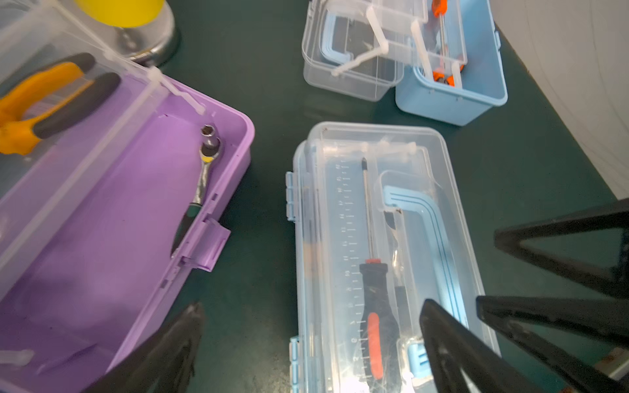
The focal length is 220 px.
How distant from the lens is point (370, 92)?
36.0 centimetres

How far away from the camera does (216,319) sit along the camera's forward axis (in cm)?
24.4

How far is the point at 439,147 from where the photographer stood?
0.777ft

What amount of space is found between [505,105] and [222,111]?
1.712 ft

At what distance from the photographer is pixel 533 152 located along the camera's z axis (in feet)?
1.341

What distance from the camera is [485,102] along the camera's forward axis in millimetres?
335

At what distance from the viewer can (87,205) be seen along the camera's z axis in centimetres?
25.5

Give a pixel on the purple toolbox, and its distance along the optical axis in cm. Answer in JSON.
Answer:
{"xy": [136, 221], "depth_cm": 25.9}

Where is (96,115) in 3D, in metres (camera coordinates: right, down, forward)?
(-0.215, -0.072, 0.217)

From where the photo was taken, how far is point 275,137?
0.323m

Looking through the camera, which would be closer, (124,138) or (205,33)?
(124,138)

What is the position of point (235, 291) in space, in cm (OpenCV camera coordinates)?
(-9.0, 10.8, 25.5)

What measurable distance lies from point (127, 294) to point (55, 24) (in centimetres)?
25.1

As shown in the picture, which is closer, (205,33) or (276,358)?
(276,358)

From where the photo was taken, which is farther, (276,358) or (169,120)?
(169,120)

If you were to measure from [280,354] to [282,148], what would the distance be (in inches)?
9.48

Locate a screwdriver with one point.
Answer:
[372,282]

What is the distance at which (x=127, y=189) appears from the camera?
0.877 ft

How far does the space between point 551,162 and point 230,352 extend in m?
0.601
